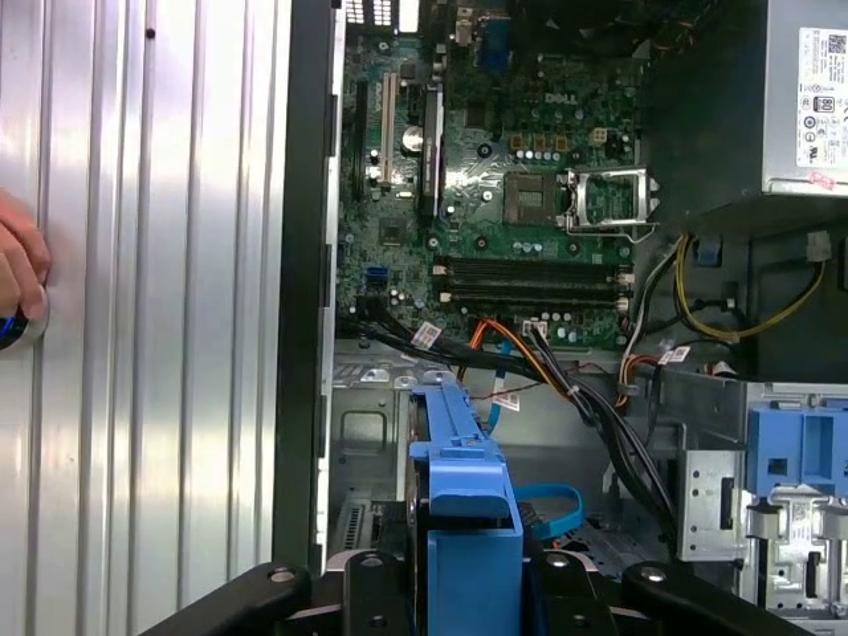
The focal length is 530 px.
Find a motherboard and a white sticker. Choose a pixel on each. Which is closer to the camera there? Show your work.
Motherboard: at (464, 145), depth ≈ 42.3 cm
White sticker: at (823, 47), depth ≈ 28.9 cm
Comparison: 28.9 < 42.3
Closer: white sticker
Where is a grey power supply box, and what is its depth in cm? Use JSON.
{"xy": [746, 113], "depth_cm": 30.3}
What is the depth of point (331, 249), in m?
0.265
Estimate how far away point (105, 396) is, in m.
0.425
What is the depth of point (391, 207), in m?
0.418
